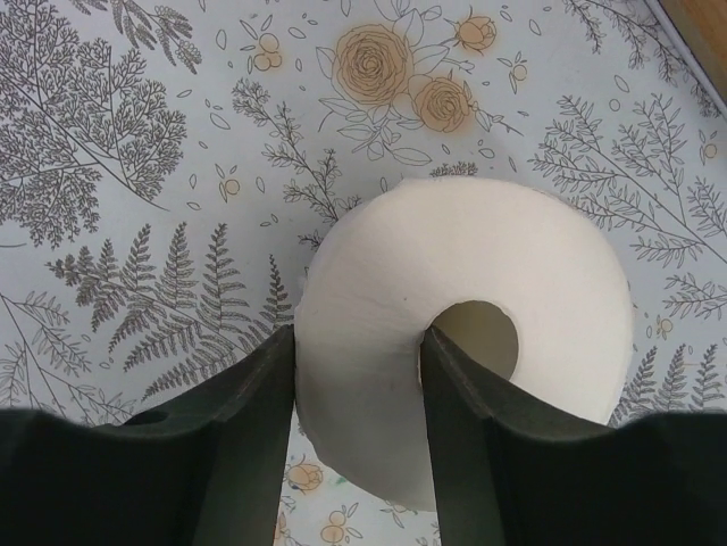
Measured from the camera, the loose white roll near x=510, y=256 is 133 mm away.
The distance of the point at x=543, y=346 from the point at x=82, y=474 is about 127 mm.
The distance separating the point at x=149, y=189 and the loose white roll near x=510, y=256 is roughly 177 mm.
